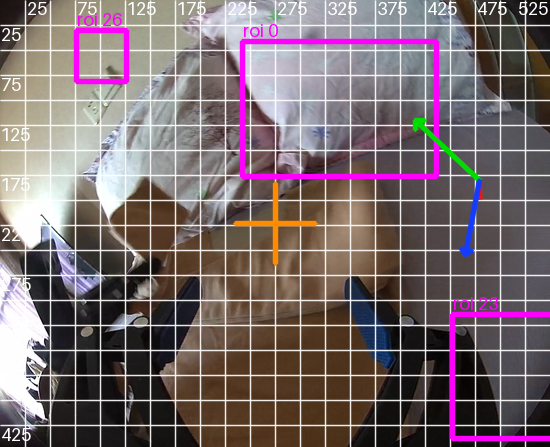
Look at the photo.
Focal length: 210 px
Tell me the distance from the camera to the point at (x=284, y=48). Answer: Roughly 208 mm from the viewpoint.
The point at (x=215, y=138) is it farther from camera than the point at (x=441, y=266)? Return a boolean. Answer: True
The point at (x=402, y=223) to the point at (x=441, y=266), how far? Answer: It's about 70 mm.
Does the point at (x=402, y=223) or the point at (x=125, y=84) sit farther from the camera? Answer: Farther: the point at (x=125, y=84)
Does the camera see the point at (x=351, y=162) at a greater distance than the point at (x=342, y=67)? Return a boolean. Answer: True
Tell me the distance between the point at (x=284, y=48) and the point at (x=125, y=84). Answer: Roughly 390 mm in a straight line.
